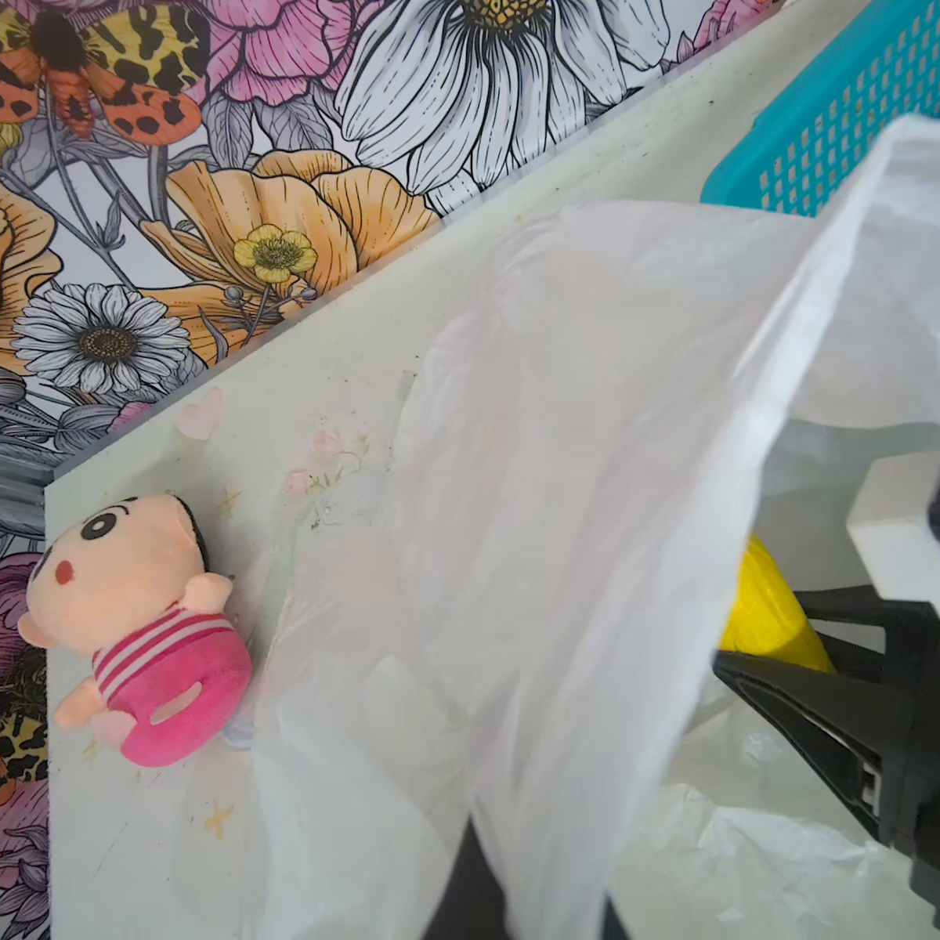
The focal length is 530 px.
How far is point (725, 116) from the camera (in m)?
0.423
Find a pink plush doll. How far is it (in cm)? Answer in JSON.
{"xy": [124, 592], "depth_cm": 35.1}
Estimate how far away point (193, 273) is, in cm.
44.6
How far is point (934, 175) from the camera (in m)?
0.067
